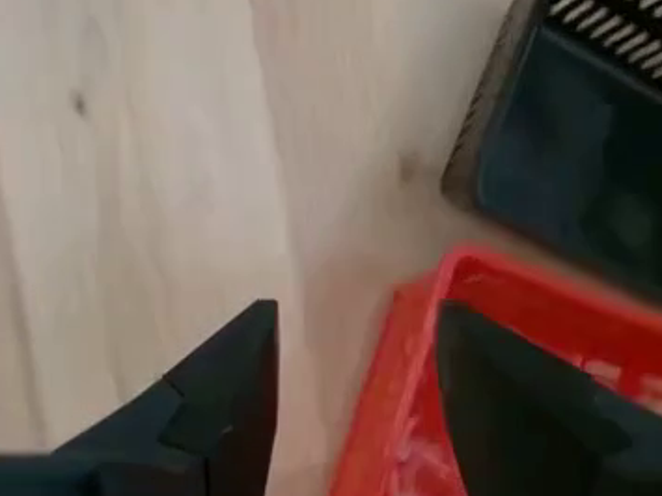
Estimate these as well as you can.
The distance from the camera to the spot at x=291, y=394 comes out to 0.227 m.
The spot at x=375, y=237 is at a depth of 0.236 m.
Of the two, the spot at x=103, y=110 and the spot at x=385, y=174, the one nearest the camera is the spot at x=103, y=110.
The photo places the spot at x=372, y=10 at a depth of 0.236 m.
The straight-line distance between the spot at x=554, y=118 and the spot at x=103, y=110 is 0.181 m.
Measured in 3D, the distance from the spot at x=256, y=437 to the spot at x=375, y=237 is 0.156 m.
In camera coordinates, the spot at x=554, y=118 has a depth of 0.259 m.
